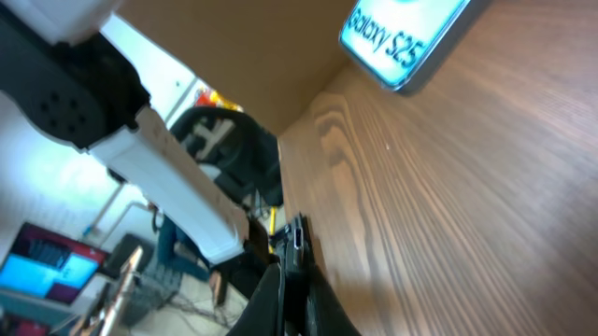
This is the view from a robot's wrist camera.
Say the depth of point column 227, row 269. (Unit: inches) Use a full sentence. The depth of point column 227, row 269 is 14.7 in.
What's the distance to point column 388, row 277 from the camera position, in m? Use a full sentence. The camera is separated from point column 388, row 277 by 0.377 m.
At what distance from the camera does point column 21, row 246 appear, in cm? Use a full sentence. Point column 21, row 246 sits 123.3 cm from the camera.
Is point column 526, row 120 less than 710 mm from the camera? Yes
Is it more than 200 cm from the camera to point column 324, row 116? No
